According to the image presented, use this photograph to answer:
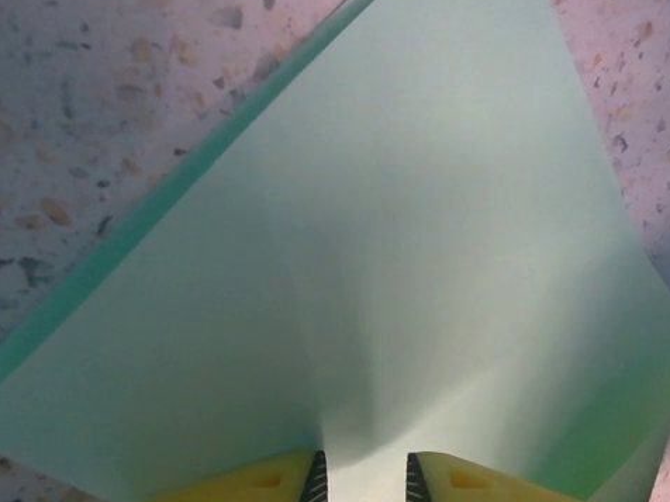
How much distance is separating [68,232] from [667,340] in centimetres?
13.4

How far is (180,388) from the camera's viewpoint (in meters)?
0.08

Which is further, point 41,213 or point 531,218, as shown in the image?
point 531,218

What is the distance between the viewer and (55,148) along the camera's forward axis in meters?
0.06

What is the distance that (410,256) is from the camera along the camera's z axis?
0.286ft

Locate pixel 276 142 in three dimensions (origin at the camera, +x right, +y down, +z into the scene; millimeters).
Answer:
(-8, -14, 72)

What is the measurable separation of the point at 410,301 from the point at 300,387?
0.89 inches

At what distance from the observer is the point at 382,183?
81mm

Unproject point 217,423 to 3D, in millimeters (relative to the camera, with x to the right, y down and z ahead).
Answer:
(-17, 26, 81)

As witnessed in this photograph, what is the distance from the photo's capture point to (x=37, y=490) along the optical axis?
7.3 centimetres

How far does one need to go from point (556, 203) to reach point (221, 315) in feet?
0.21

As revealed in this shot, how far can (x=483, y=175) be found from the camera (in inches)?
3.50

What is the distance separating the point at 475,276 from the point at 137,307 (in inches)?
2.18

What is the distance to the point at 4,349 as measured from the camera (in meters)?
0.07

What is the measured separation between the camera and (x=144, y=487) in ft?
0.26

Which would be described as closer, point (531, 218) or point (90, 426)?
point (90, 426)

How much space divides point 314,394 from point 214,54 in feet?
0.17

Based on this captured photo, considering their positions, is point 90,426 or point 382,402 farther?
point 382,402

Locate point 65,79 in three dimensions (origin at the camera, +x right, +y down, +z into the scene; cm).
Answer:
(-2.9, -1.8, 6.0)

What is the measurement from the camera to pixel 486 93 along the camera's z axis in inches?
3.32
